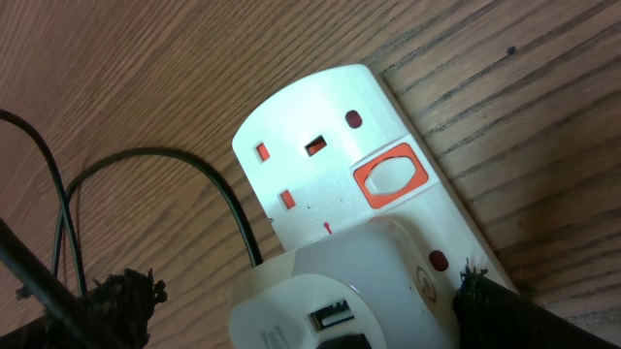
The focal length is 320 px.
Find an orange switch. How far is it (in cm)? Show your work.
Location: (390, 176)
Edges: (362, 191), (418, 160)
Size in pixels = √((418 - 362)² + (191 - 160)²) = 64 px
Real size ≈ 2.2 cm
Distance from the camera = focal length × real size / size in pixels = 320 × 2.2 / 64 = 11.0 cm
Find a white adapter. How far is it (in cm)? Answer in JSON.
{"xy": [320, 290], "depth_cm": 8.2}
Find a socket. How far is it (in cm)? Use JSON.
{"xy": [320, 126], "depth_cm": 11.6}
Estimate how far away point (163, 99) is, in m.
0.193
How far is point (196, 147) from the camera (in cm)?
18.3
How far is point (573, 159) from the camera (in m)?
0.102
